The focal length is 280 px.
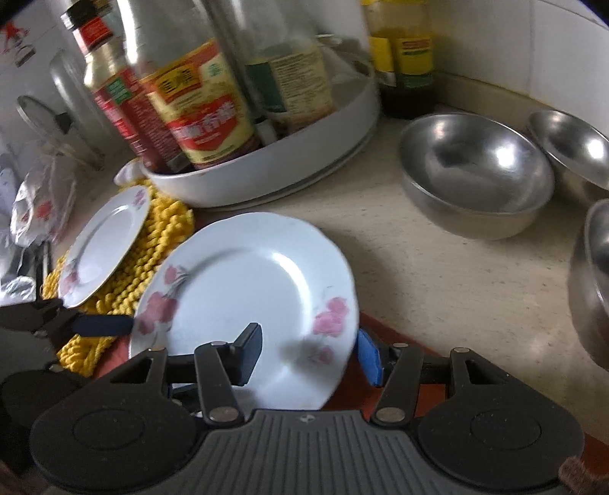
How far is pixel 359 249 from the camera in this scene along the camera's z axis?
0.665ft

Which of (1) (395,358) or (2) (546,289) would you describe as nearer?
(1) (395,358)

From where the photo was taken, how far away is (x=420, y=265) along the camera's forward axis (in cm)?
18.2

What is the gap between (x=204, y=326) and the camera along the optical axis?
0.636 ft

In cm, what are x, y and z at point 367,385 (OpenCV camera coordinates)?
(3.4, 6.6, 14.6)

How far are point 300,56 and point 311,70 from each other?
15 mm

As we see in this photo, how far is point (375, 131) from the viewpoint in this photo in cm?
27.2

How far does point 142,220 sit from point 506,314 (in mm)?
324

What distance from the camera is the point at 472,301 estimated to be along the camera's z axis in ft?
0.519

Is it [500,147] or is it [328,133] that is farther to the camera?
[328,133]

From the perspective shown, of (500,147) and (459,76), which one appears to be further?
(459,76)

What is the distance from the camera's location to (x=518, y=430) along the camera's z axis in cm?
4.2

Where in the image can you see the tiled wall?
(533, 45)

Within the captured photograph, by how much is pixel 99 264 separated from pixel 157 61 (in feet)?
0.767

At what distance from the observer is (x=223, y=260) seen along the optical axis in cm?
22.0

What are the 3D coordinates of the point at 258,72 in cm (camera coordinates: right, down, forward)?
(-3.6, -14.4, 17.7)

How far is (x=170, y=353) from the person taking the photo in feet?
0.617

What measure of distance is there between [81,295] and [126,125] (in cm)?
18.1
